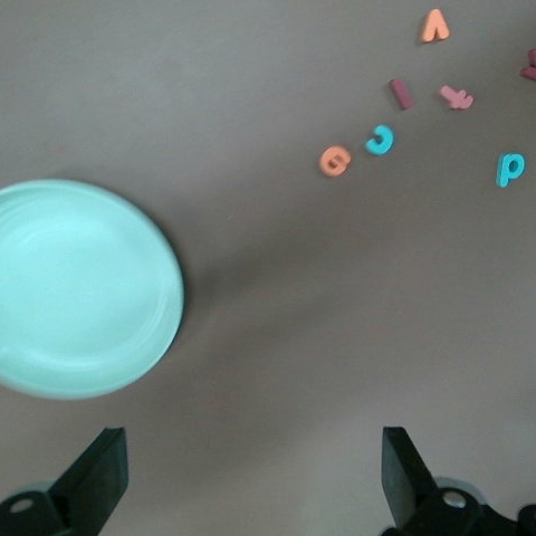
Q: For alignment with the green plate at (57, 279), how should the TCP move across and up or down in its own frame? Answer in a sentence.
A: Shift 191 mm left and 36 mm up.
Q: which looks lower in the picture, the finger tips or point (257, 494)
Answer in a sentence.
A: Point (257, 494) is lower in the picture.
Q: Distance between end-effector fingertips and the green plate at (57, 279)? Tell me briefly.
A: About 297 mm from the green plate at (57, 279).
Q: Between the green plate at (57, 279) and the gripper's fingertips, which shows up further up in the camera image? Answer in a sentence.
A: The green plate at (57, 279) is further up in the camera image.
